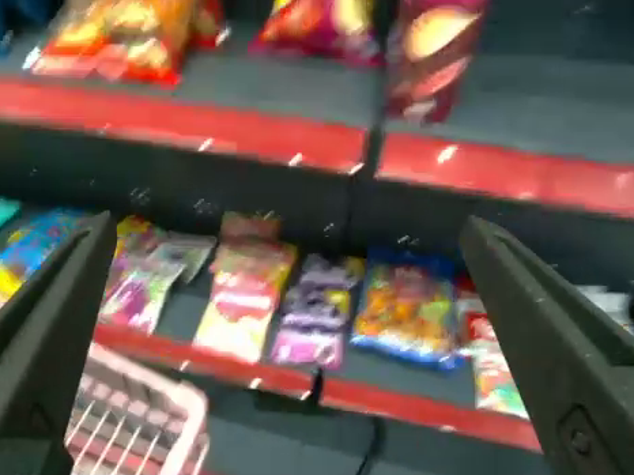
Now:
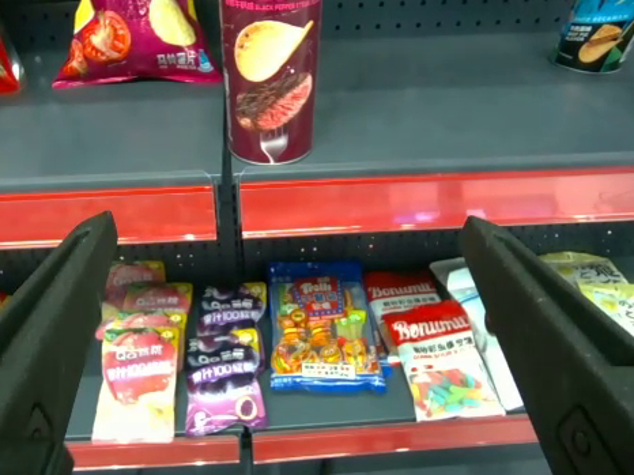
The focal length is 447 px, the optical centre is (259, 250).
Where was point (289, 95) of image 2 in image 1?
[444, 70]
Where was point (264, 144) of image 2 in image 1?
[413, 106]
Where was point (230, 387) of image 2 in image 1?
[316, 333]
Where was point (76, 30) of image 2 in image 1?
[276, 8]
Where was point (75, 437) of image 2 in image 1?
[181, 336]
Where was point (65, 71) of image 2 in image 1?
[261, 37]
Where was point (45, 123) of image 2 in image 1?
[243, 70]
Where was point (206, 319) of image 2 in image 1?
[305, 276]
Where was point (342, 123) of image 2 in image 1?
[476, 109]
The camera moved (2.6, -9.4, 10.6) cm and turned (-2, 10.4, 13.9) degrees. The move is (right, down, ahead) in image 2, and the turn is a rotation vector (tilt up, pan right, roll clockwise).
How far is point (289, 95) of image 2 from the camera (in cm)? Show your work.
Match in image 1: (444, 70)
Lens distortion: small
Without the rotation = (444, 70) rotated by (2, -10.4, -13.9) degrees = (310, 32)
Disparity in y = 32 − 95 = -63 px
Pixels from centre = 32 − 250 = -218 px
Depth = (focal length × move down − pixels from centre × move ahead) ÷ disparity = (447 × (-9.4) − (-218) × 10.6) ÷ (-63) = (-4201.8 − (-2310.8)) ÷ (-63) = -1891 ÷ (-63) = 30.0 cm
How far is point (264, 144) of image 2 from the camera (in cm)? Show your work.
Match in image 1: (413, 106)
Lens distortion: small
Without the rotation = (413, 106) rotated by (2, -10.4, -13.9) degrees = (290, 72)
Disparity in y = 72 − 144 = -72 px
Pixels from centre = 72 − 250 = -178 px
Depth = (focal length × move down − pixels from centre × move ahead) ÷ disparity = (447 × (-9.4) − (-178) × 10.6) ÷ (-72) = (-4201.8 − (-1886.8)) ÷ (-72) = -2315 ÷ (-72) = 32.2 cm
